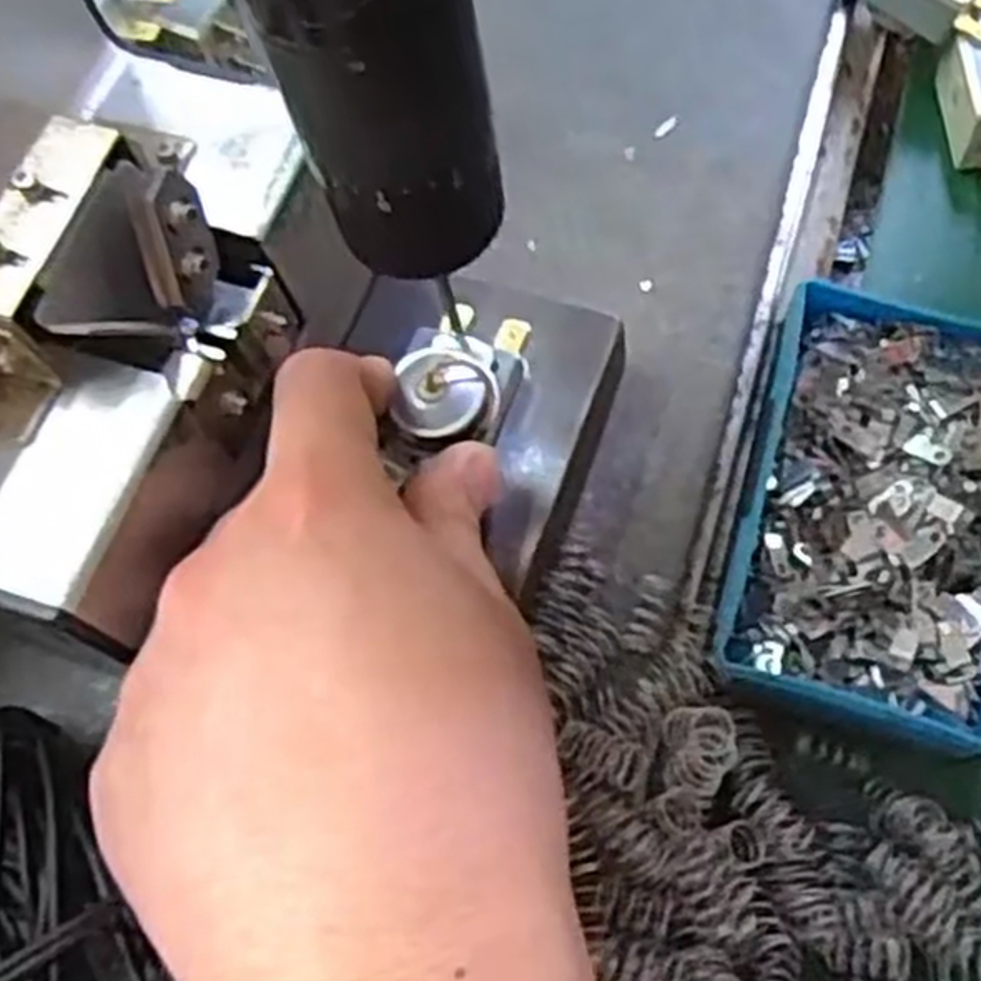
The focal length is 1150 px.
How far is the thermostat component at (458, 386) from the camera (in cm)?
27.7
